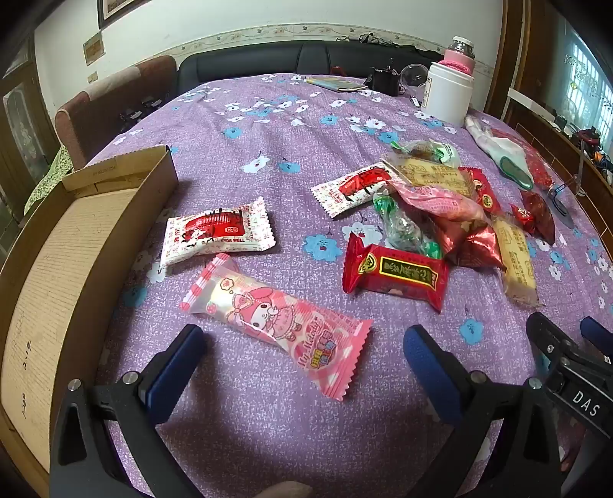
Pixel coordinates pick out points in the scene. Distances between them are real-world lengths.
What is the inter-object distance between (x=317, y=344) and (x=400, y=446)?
2.65 inches

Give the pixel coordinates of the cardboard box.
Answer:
(57, 268)

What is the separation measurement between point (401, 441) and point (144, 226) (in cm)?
21.3

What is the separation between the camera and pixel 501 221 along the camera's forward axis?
151 millimetres

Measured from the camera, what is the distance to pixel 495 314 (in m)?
0.113

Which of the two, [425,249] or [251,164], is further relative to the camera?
[251,164]

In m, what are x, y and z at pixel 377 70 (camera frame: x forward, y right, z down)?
(0.355, 0.149, -0.386)

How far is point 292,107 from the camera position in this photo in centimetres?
29.4

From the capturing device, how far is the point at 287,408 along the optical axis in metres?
0.091

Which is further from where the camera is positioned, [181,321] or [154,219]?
[154,219]

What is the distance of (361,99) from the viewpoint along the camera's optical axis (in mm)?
340

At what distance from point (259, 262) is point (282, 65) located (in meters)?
1.408

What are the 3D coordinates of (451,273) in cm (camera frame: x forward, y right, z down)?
(13.4, 9.6, 1.0)

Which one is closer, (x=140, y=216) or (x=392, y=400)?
(x=392, y=400)

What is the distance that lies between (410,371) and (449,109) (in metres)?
0.398

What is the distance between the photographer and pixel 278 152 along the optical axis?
0.212m

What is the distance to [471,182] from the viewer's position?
0.181 metres

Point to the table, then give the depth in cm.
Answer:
(268, 126), 25.0 cm

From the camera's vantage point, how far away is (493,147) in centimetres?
23.5
